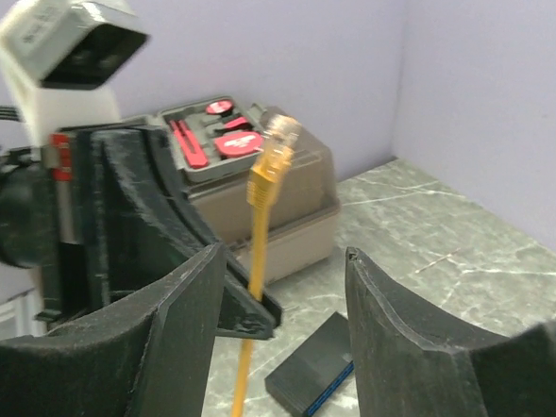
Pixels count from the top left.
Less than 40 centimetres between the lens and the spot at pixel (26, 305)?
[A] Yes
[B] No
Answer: B
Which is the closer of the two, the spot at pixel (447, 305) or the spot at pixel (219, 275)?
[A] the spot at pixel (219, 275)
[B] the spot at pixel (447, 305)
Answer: A
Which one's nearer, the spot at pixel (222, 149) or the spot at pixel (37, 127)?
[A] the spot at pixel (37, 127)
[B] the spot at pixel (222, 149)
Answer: A
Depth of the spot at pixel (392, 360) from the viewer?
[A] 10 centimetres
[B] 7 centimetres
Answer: B
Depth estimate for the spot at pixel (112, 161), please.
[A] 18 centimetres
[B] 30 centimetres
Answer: A
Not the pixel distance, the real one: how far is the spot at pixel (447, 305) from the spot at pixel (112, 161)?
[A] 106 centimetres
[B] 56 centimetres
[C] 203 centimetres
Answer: B
